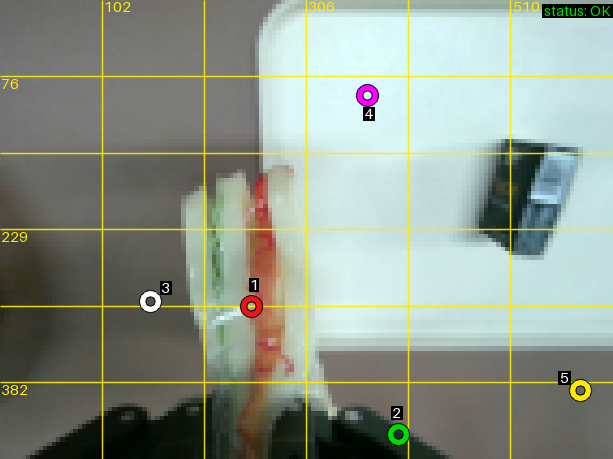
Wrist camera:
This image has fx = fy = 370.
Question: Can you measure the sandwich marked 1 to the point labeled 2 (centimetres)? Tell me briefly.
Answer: Just about 6.0 centimetres.

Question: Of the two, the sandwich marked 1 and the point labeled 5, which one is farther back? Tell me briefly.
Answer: The point labeled 5 lies farther out.

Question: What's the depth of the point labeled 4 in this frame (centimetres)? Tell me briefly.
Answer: Roughly 26.7 centimetres from the viewpoint.

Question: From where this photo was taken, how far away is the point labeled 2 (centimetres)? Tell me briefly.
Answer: Around 9.6 centimetres.

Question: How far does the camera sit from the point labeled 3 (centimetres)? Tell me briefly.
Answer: 32.2 centimetres from the camera.

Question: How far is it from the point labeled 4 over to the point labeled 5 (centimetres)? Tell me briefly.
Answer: Somewhere around 34.0 centimetres.

